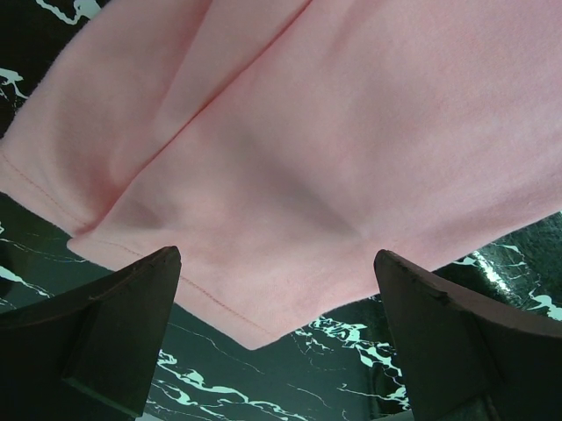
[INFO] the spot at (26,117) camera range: 12.2 centimeters.
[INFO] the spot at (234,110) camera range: 12.6 centimeters.
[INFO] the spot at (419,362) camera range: 10.5 centimeters.
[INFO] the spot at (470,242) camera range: 15.5 centimeters.
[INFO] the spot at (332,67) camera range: 11.7 centimeters.
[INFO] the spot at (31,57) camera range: 12.8 centimeters.
